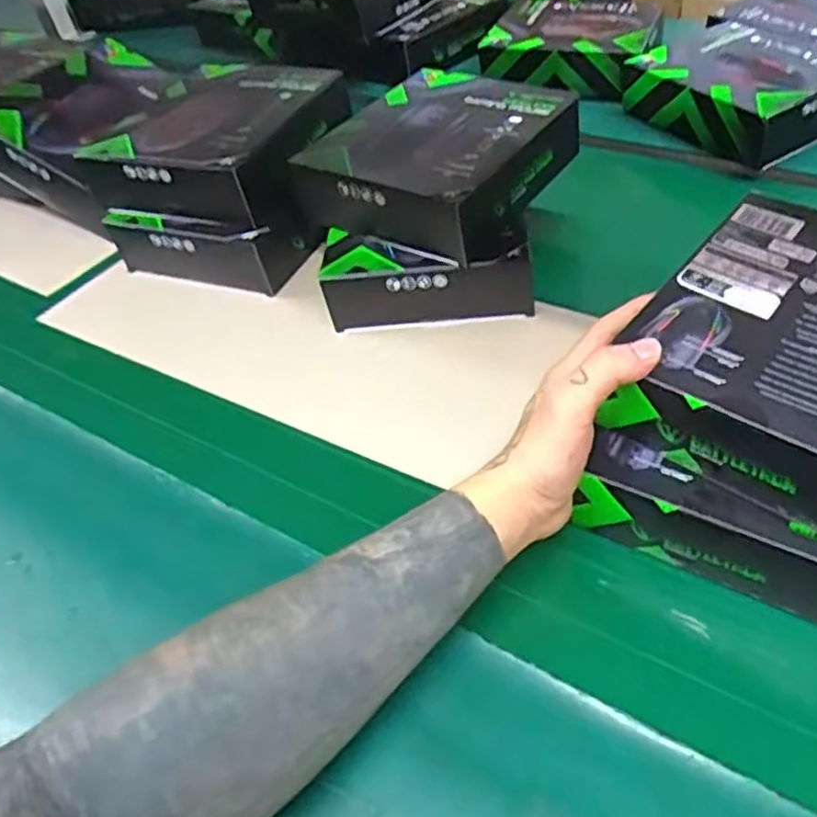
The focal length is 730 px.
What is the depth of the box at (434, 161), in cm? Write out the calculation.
Endpoints: (289, 161), (572, 161)
Actual span ≈ 23.0 cm
Apparent span = 572 − 289 = 283 px
Depth = focal length × actual span ÷ apparent span = 730 × 23.0 ÷ 283 = 59.3 cm
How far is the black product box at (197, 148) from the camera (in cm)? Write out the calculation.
Endpoints: (104, 209), (342, 75)
Actual span ≈ 24.1 cm
Apparent span = √((342 − 104)² + (209 − 75)²) = 273 px
Depth = focal length × actual span ÷ apparent span = 730 × 24.1 ÷ 273 = 64.4 cm
